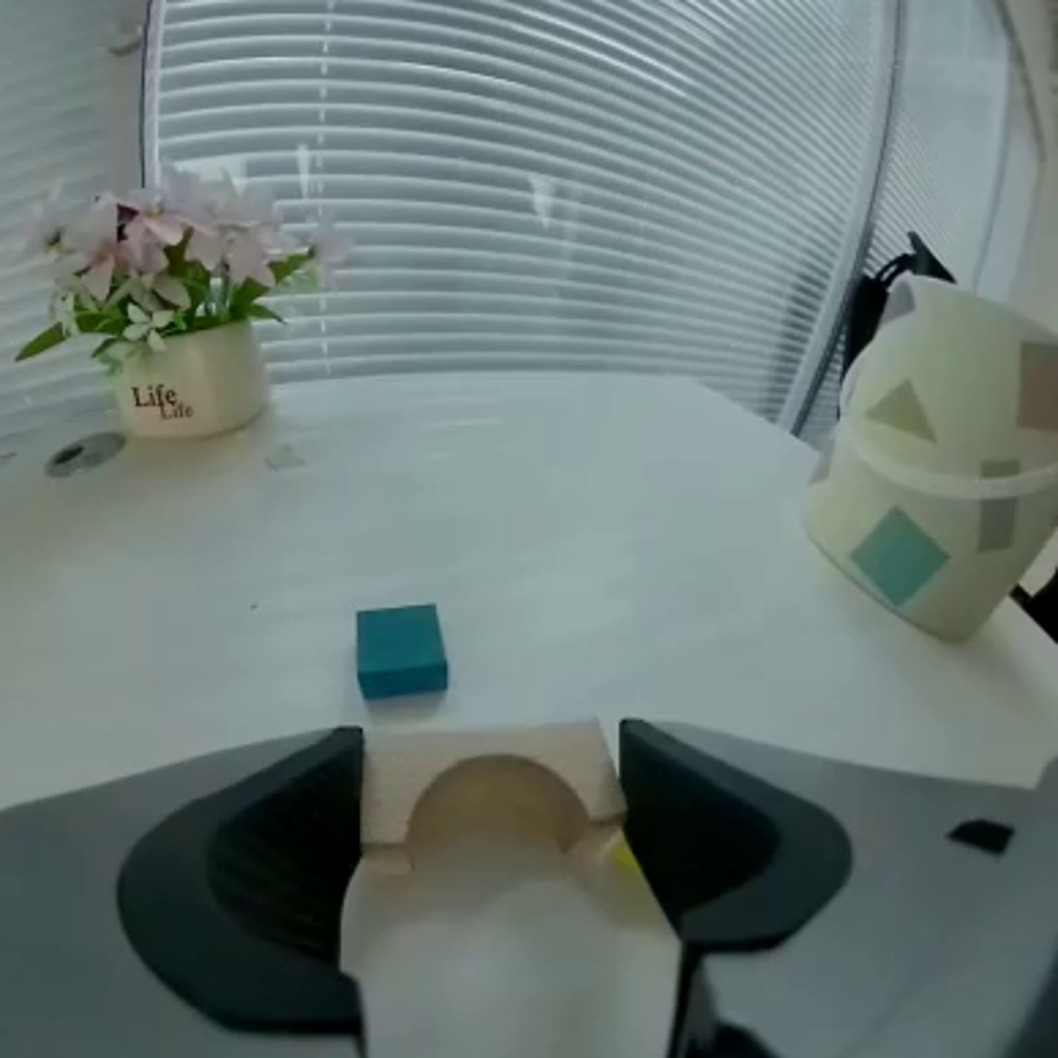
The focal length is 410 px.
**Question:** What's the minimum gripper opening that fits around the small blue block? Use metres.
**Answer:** About 0.03 m.

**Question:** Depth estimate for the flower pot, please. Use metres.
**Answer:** About 0.20 m.

